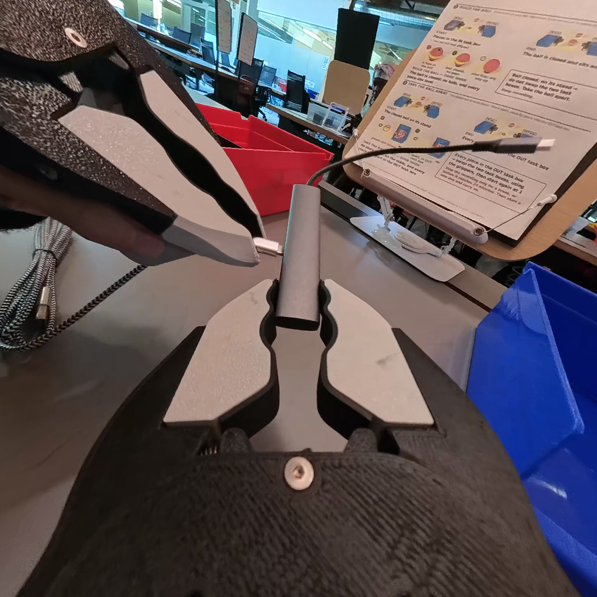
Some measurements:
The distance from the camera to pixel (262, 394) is 7 centimetres.
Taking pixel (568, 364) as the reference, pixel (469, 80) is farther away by 6 centimetres.
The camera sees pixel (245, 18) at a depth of 229 centimetres.
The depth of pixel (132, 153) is 9 centimetres.
